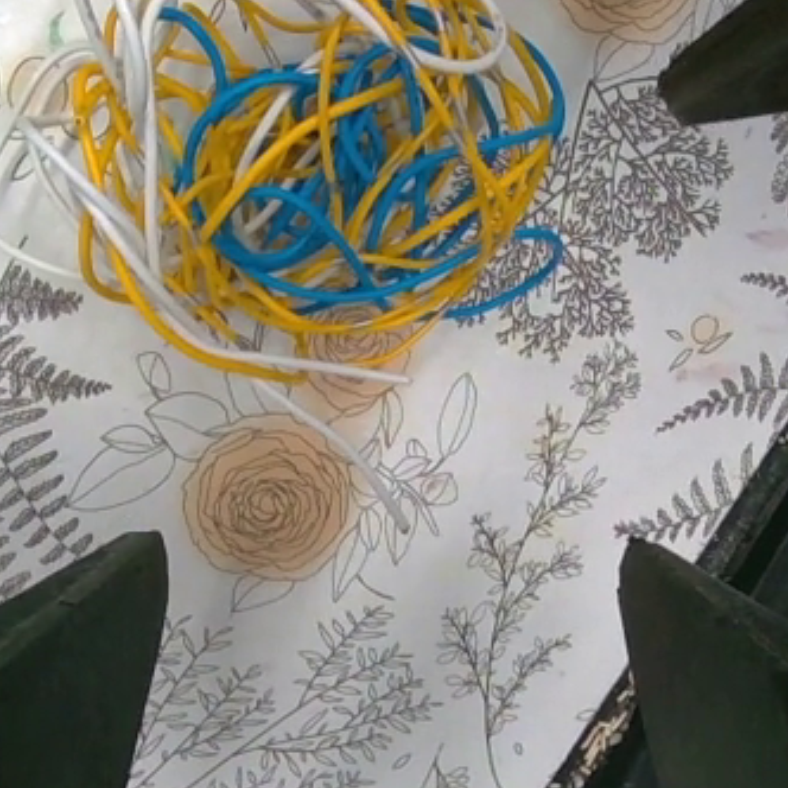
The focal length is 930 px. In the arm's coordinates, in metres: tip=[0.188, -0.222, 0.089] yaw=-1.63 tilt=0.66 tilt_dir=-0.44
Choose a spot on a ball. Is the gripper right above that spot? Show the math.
Ball: at (300, 129)
Where the gripper would land: (309, 444)
Gap right in the picture ≈ -0.006 m
Gap up in the picture ≈ 0.068 m
Picture right, in the arm's axes = (cos(yaw), sin(yaw)) = (cos(-1.63), sin(-1.63)) = (-0.059, -0.998)
Picture up, in the arm's axes = (-sin(yaw), cos(yaw)) = (0.998, -0.059)
Move = gap right × picture right + gap up × picture up = -0.006 × (-0.059, -0.998) + 0.068 × (0.998, -0.059) = (0.068, 0.002) m
Goal = tip + move = (0.188, -0.222) + (0.068, 0.002) = (0.256, -0.220) m
Distance to move = √(0.068² + 0.002²) = 0.068 m
Lined up (within 0.02 m)? 0.068 ≥ 0.02, so no
